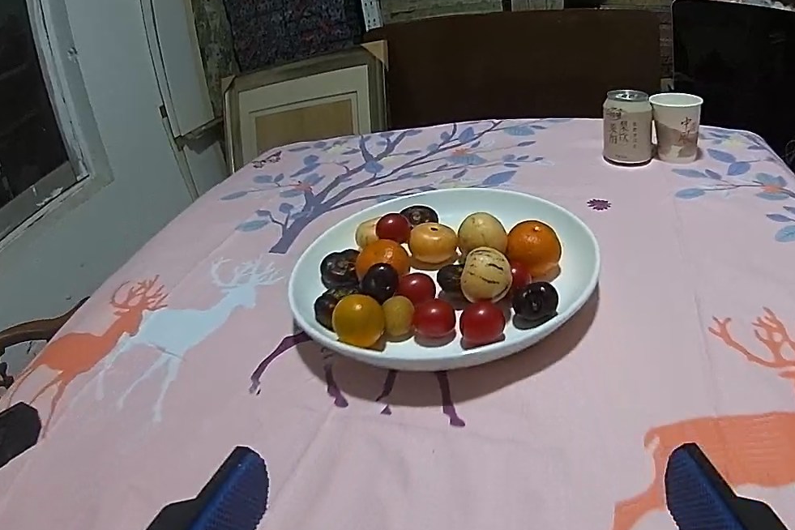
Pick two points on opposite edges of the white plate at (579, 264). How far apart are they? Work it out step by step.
Real span ≈ 24.8 cm
Edges: (290, 302), (599, 256)
Apparent span = √((599 − 290)² + (302 − 256)²) = 312 px
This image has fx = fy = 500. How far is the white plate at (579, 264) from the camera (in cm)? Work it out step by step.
Depth = focal length × real span / apparent span = 500 × 24.8 / 312 = 39.7 cm
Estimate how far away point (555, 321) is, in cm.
32.1
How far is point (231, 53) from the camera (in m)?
1.565
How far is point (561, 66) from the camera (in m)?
1.299
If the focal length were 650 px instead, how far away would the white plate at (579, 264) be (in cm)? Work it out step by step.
Depth = focal length × real span / apparent span = 650 × 24.8 / 312 = 51.7 cm
